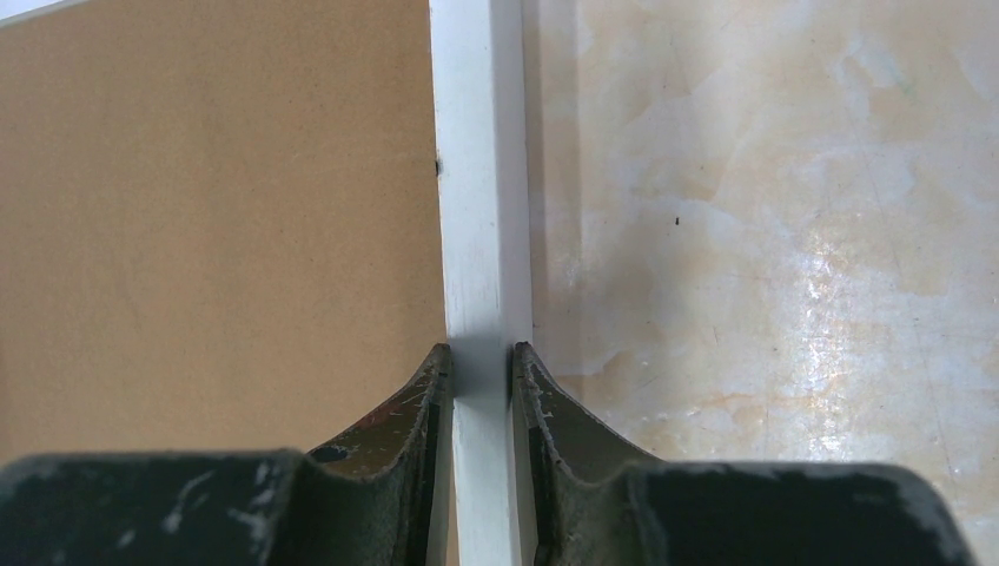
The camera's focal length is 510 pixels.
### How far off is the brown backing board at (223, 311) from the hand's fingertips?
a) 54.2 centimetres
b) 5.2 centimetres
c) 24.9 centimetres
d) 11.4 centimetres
d

